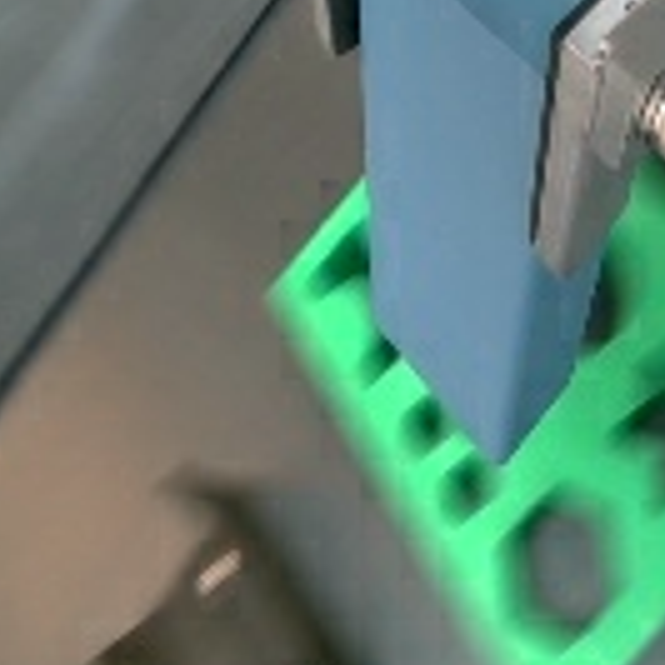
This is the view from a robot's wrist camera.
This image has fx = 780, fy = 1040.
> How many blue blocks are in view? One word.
One
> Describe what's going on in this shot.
A gripper with metal jaws is holding a smooth blue angular block over a bright green part with several openings in it. A blurry dark object sits at the lower left, and the background is a plain grey-brown surface.
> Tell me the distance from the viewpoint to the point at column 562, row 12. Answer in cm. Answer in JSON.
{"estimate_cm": 11.8}
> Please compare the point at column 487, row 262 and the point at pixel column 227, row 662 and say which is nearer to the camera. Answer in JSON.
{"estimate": "point at column 487, row 262"}
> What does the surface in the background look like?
It's a plain, smooth grey-brown surface with a dark diagonal line across the upper left.
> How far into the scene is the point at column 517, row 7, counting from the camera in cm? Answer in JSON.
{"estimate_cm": 11.9}
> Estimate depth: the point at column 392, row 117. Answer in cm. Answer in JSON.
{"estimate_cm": 15.5}
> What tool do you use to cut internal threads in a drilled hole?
A tap
